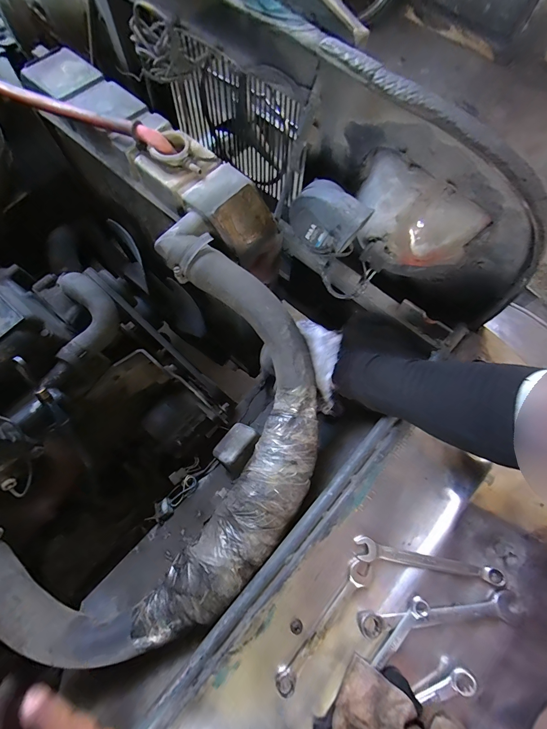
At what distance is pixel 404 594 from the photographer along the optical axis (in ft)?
1.21

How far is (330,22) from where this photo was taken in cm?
36.3

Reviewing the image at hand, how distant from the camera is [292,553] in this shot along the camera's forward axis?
0.37 metres

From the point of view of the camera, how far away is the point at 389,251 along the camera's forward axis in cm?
41.9

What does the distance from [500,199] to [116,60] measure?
734mm

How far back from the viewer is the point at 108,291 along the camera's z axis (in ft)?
1.95

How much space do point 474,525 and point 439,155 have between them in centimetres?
42.2

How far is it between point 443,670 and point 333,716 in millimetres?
121

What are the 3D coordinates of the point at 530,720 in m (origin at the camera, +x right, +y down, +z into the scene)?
(0.257, 0.355, 0.330)

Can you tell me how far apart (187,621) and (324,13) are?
0.68m

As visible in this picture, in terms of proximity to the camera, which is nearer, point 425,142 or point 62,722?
point 62,722

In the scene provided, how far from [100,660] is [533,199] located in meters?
0.64

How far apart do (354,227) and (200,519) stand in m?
0.46

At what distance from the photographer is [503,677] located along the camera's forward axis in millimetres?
350

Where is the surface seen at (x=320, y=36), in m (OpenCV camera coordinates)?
(0.049, -0.343, 0.345)

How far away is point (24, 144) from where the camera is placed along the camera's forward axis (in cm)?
83.5

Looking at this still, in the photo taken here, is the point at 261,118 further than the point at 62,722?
Yes

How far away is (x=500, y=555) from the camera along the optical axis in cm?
36.9

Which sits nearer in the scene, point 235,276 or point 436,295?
point 235,276

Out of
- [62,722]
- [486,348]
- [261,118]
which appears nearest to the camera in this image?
[62,722]

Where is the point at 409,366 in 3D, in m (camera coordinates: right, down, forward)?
(0.156, 0.002, 0.380)

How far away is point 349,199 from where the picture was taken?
0.36m

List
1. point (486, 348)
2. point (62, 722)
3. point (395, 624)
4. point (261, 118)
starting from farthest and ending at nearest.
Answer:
point (261, 118), point (486, 348), point (395, 624), point (62, 722)
